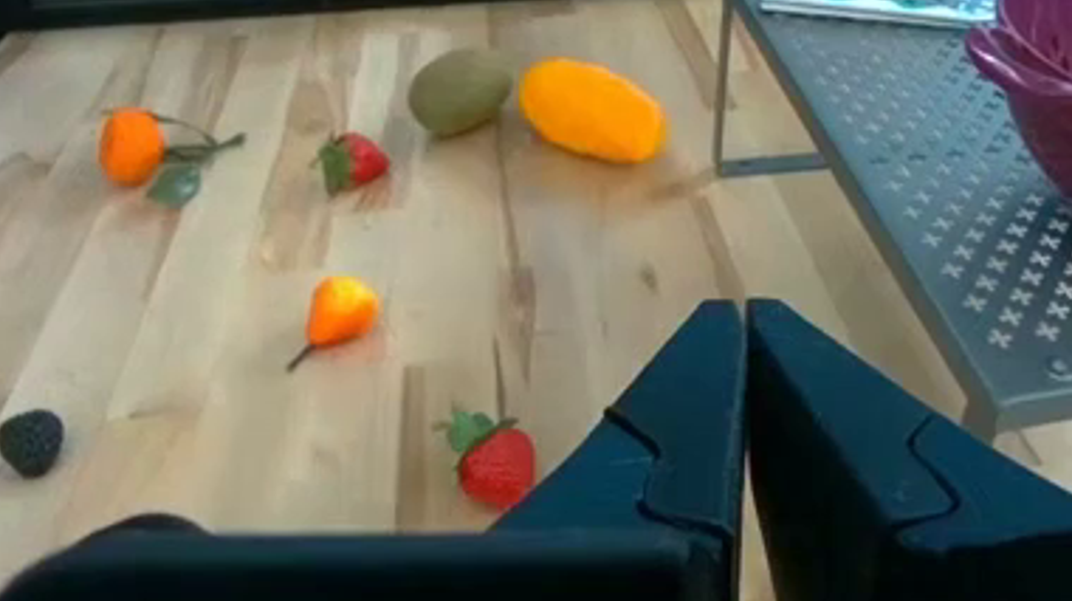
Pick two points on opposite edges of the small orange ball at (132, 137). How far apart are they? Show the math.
True size ≈ 4.5 cm
Edges: (132, 108), (132, 184)
Size in pixels = 184 − 108 = 76 px
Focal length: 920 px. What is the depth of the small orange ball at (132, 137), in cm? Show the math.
Depth = focal length × true size / size in pixels = 920 × 4.5 / 76 = 54.5 cm
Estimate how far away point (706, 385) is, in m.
0.080
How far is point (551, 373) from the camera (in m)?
0.438
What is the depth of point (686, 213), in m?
0.543
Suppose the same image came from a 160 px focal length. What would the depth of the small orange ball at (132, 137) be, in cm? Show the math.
Depth = focal length × true size / size in pixels = 160 × 4.5 / 76 = 9.5 cm
